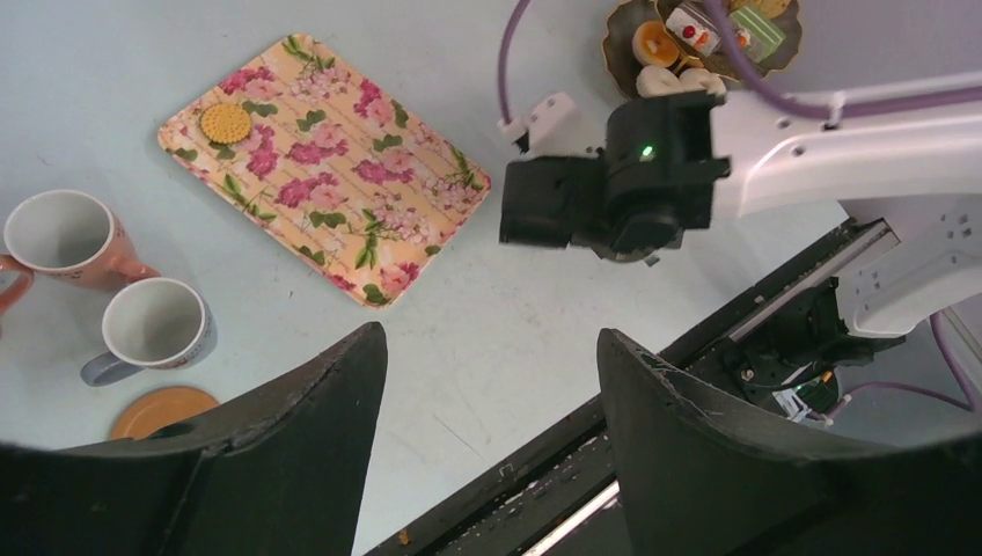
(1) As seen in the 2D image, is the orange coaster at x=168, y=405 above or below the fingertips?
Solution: In the 2D image, the orange coaster at x=168, y=405 is below the fingertips.
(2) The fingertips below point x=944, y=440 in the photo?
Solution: No.
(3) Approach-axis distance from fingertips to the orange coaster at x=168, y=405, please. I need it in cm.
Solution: Looking down the gripper's axis, the fingertips are behind the orange coaster at x=168, y=405 by 10.7 cm.
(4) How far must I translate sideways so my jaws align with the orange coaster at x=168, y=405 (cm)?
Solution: The lateral move that lines the hand up with the orange coaster at x=168, y=405 is 28.1 cm to the left.
